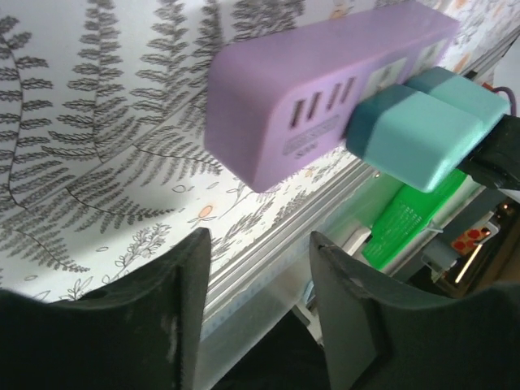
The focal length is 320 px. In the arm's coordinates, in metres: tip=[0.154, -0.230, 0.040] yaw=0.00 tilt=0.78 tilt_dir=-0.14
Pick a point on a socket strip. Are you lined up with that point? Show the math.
Socket strip: pixel (276, 106)
Going straight down, the gripper lands at: (211, 192)
Error right in the picture ≈ 0.010 m
Error up in the picture ≈ 0.069 m
Picture right, in the arm's axes = (cos(yaw), sin(yaw)) = (cos(0.00), sin(0.00)) = (1.000, 0.000)
Picture up, in the arm's axes = (-sin(yaw), cos(yaw)) = (0.000, 1.000)
Move = error right * picture right + error up * picture up = 0.010 * (1.000, 0.000) + 0.069 * (0.000, 1.000) = (0.010, 0.069) m
Goal = tip + move = (0.154, -0.230) + (0.010, 0.069) = (0.164, -0.161) m
Distance to move = sqrt(0.010^2 + 0.069^2) = 0.070 m
Lined up (within 0.02 m)? 0.070 >= 0.02, so no
